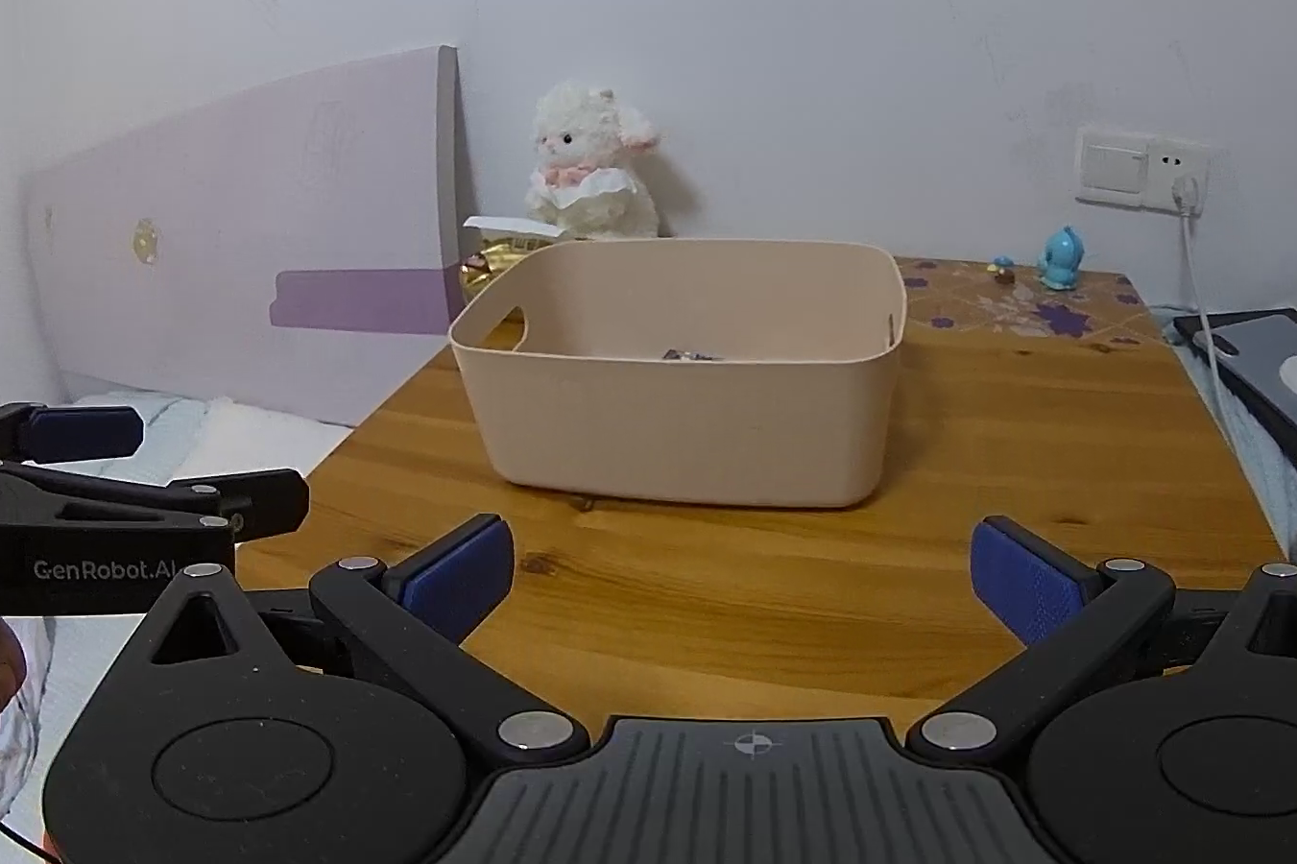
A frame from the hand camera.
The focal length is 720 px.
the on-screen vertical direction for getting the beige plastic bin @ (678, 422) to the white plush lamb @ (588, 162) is up
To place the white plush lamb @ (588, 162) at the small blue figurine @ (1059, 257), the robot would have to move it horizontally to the right in the image.
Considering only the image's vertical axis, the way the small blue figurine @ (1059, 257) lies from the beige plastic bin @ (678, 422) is up.
